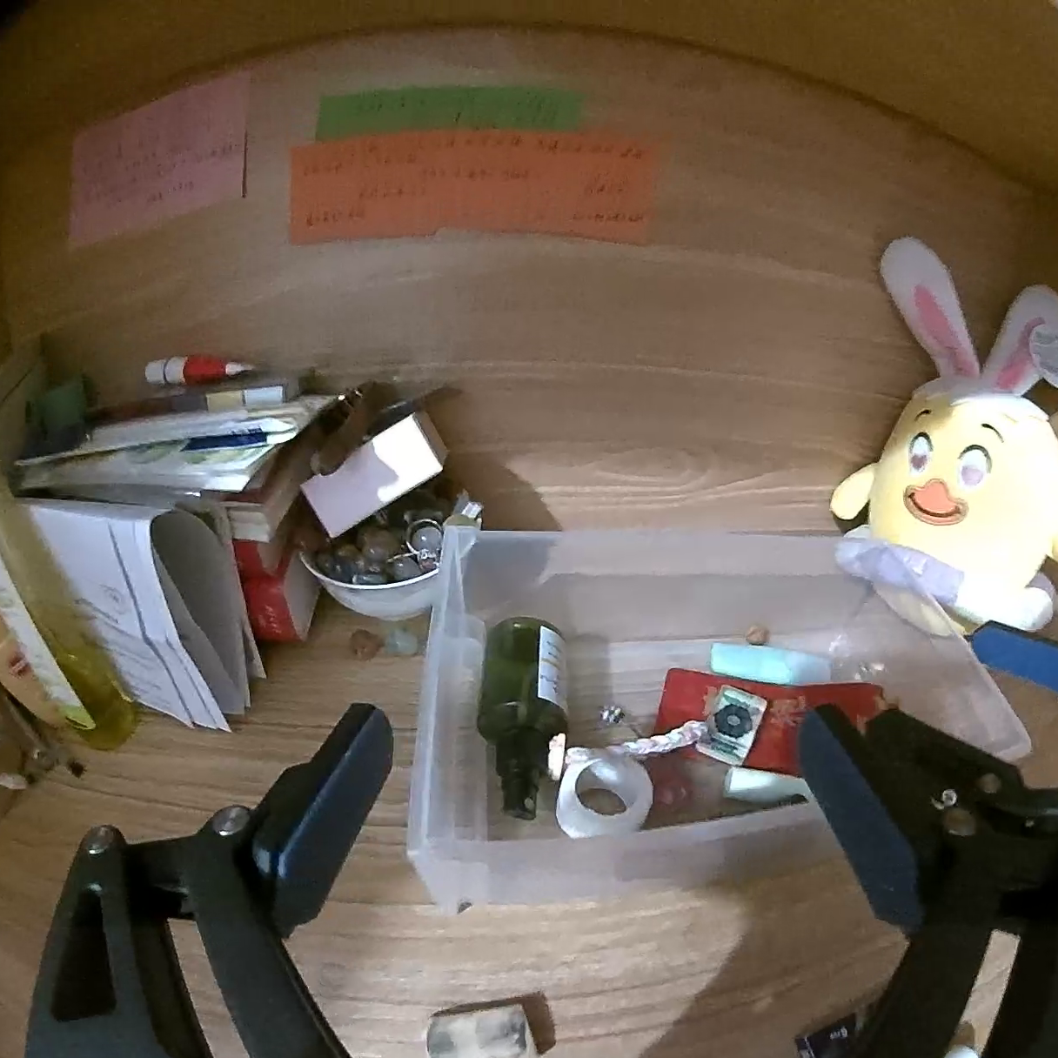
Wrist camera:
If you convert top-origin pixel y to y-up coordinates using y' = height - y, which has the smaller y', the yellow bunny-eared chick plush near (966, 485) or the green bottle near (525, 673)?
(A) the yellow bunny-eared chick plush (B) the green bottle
B
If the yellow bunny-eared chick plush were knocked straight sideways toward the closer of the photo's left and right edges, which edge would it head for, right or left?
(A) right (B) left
A
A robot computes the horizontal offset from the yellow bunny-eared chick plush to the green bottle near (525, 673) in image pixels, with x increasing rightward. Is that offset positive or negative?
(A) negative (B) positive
A
